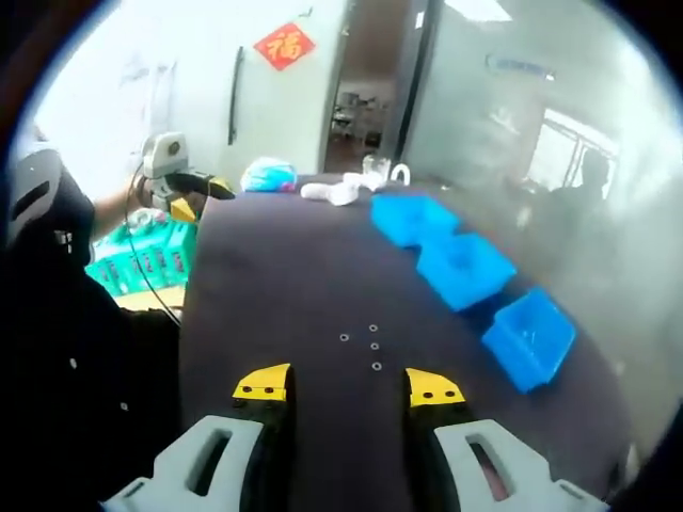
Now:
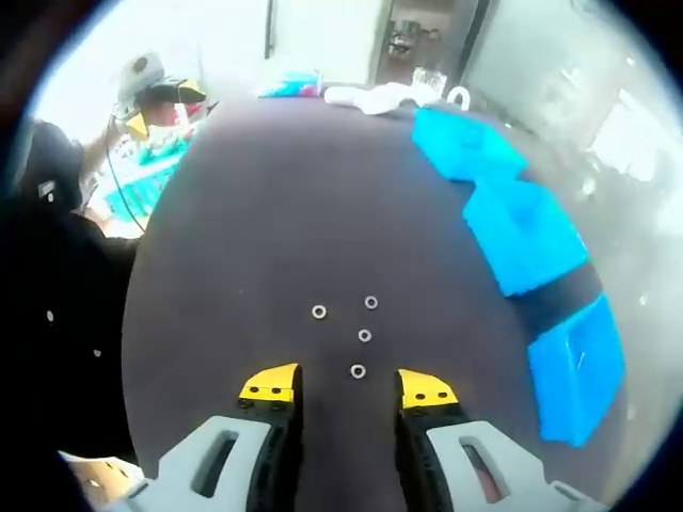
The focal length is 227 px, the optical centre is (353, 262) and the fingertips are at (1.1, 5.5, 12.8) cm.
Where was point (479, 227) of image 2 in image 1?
[430, 274]
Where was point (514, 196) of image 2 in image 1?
[452, 247]
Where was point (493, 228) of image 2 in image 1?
[438, 272]
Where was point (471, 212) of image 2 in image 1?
[422, 266]
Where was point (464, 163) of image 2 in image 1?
[412, 232]
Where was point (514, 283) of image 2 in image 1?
[459, 301]
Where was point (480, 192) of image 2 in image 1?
[426, 251]
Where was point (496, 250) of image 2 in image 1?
[443, 284]
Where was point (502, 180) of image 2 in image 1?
[441, 238]
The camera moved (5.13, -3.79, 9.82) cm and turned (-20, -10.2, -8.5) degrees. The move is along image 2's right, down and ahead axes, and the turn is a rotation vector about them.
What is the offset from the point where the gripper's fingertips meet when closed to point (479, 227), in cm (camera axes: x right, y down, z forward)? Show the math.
Match in image 1: (430, 274)
Lens distortion: too large to triangulate
Depth ≈ 20.7 cm
Right of the camera ≈ 13.1 cm
Down from the camera ≈ -3.7 cm
From the fingertips = (right, down, depth) − fingertips = (13.1, -3.7, 20.7) − (1.1, 5.5, 12.8) = (12.0, -9.2, 7.9) cm
If I closed now, would that point be between the fingertips? no
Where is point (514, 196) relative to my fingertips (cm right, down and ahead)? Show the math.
Match in image 1: (452, 247)
Lens distortion: too large to triangulate
Depth ≈ 22.1 cm
Right of the camera ≈ 20.1 cm
Down from the camera ≈ -8.3 cm
From the fingertips = (right, down, depth) − fingertips = (20.1, -8.3, 22.1) − (1.1, 5.5, 12.8) = (19.0, -13.8, 9.3) cm
If I closed now, would that point be between the fingertips? no
